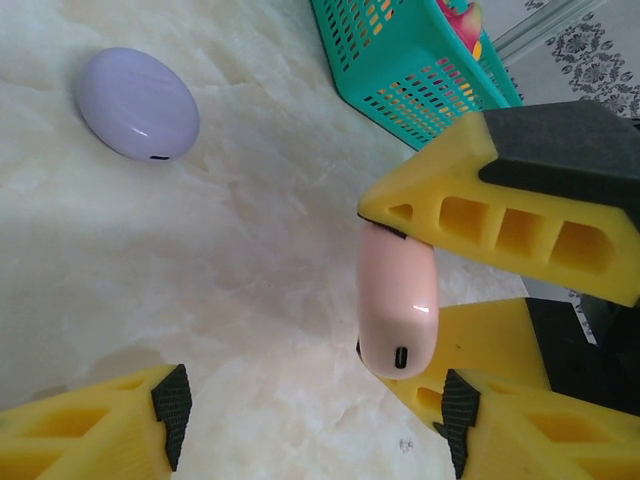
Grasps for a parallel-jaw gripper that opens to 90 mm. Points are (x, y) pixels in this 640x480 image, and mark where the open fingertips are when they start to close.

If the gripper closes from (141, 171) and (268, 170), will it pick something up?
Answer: No

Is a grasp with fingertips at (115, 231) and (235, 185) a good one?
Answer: No

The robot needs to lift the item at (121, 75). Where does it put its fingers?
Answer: [[50, 53], [202, 170]]

